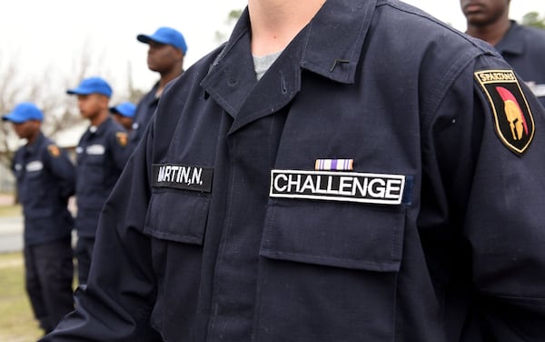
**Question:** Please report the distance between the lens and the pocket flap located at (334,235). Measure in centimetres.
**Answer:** ~99.6 cm

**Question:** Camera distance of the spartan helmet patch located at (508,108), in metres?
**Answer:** ~0.998 m

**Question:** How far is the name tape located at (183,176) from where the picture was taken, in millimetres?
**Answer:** ~1091 mm

